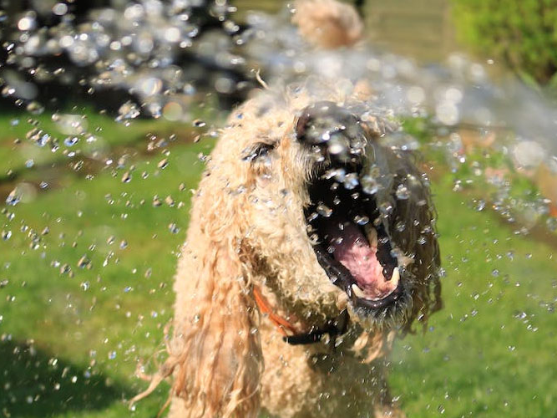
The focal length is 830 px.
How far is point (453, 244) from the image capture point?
5.52m

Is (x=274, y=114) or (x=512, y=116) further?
(x=512, y=116)

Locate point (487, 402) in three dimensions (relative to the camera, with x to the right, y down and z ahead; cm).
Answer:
(96, 89, 380)

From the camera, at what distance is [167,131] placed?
8.54 meters

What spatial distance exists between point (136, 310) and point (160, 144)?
10.6ft

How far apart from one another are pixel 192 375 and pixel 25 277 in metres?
2.51

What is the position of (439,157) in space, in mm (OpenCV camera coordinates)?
(1466, -467, 7554)

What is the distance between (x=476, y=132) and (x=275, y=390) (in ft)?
17.2

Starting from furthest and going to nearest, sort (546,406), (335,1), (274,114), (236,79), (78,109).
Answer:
(236,79)
(78,109)
(335,1)
(546,406)
(274,114)

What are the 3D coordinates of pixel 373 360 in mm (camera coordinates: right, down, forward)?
(317, 505, 2768)

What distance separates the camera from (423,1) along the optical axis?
9.33m

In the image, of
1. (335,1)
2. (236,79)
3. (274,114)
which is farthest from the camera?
(236,79)

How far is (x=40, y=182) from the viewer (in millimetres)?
6730

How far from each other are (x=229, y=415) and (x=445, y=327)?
2294mm

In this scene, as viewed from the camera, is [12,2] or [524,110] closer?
[524,110]

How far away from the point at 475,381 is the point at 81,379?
1.86m

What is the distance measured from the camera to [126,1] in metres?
10.2

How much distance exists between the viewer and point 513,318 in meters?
4.82

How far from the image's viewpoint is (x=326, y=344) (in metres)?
2.67

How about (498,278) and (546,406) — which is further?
(498,278)

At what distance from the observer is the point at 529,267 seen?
557 centimetres

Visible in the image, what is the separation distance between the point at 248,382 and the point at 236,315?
211 mm

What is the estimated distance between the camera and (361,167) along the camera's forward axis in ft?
7.83
